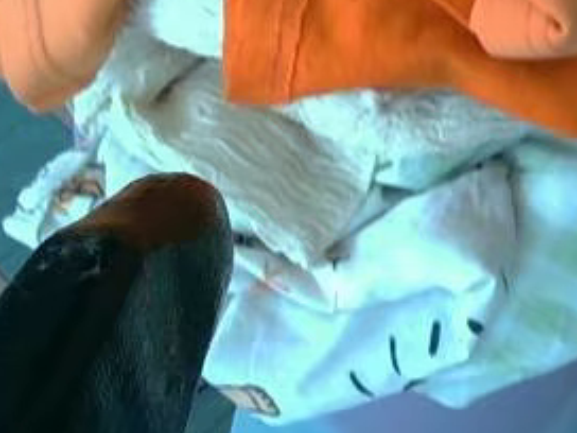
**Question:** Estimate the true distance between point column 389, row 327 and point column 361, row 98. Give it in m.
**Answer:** Roughly 0.065 m.

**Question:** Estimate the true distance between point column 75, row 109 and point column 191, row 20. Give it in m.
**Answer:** Roughly 0.075 m.

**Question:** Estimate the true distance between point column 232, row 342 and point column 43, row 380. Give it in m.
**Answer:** Roughly 0.207 m.

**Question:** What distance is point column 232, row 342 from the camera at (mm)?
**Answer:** 270 mm, roughly.

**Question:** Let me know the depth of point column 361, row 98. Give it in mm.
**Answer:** Depth: 239 mm.

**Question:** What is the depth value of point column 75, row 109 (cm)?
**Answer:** Around 29.9 cm.

